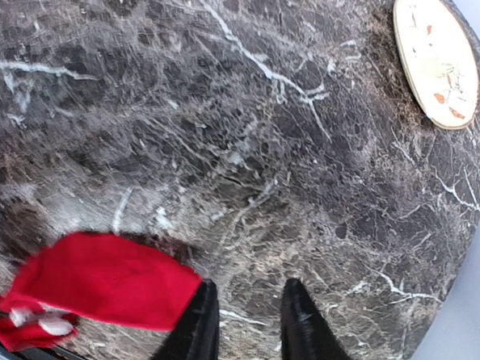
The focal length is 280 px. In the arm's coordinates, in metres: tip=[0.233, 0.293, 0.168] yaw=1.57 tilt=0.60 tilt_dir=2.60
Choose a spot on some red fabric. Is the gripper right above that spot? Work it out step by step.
Red fabric: at (103, 278)
Spot straight below the gripper: (190, 213)
Offset right in the picture: about -0.072 m
Offset up in the picture: about -0.041 m
Picture right, in the arm's axes = (cos(yaw), sin(yaw)) = (cos(1.57), sin(1.57)) = (0.001, 1.000)
Picture up, in the arm's axes = (-sin(yaw), cos(yaw)) = (-1.000, 0.001)
Move = offset right * picture right + offset up * picture up = -0.072 * (0.001, 1.000) + (-0.041) * (-1.000, 0.001) = (0.041, -0.072) m
Target = tip + move = (0.233, 0.293) + (0.041, -0.072) = (0.274, 0.221) m
Length of the move = sqrt(0.041^2 + (-0.072)^2) = 0.083 m
Lined up (within 0.02 m)? 0.083 >= 0.02, so no
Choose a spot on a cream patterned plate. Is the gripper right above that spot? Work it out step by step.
Cream patterned plate: at (437, 56)
Spot straight below the gripper: (190, 213)
Offset right in the picture: about 0.318 m
Offset up in the picture: about 0.195 m
Picture right, in the arm's axes = (cos(yaw), sin(yaw)) = (cos(1.57), sin(1.57)) = (0.001, 1.000)
Picture up, in the arm's axes = (-sin(yaw), cos(yaw)) = (-1.000, 0.001)
Move = offset right * picture right + offset up * picture up = 0.318 * (0.001, 1.000) + 0.195 * (-1.000, 0.001) = (-0.195, 0.318) m
Target = tip + move = (0.233, 0.293) + (-0.195, 0.318) = (0.038, 0.611) m
Length of the move = sqrt((-0.195)^2 + 0.318^2) = 0.373 m
Lined up (within 0.02 m)? 0.373 >= 0.02, so no
